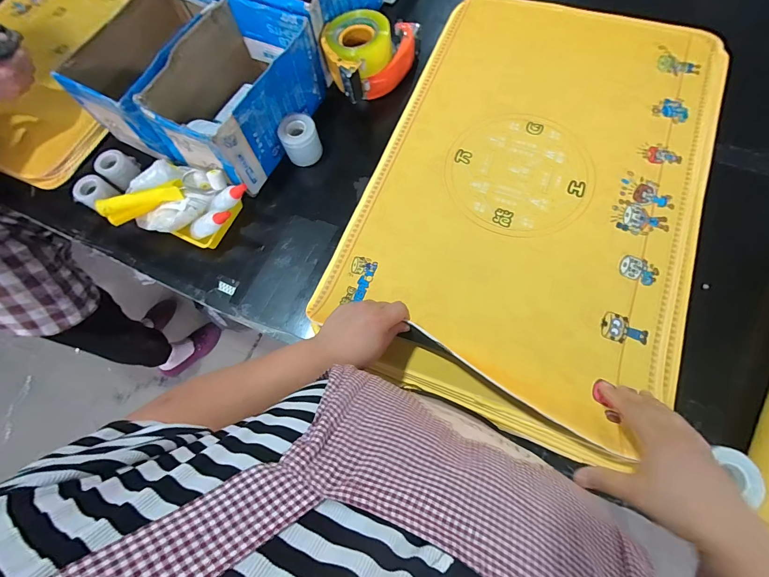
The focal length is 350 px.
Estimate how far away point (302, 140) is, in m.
0.61
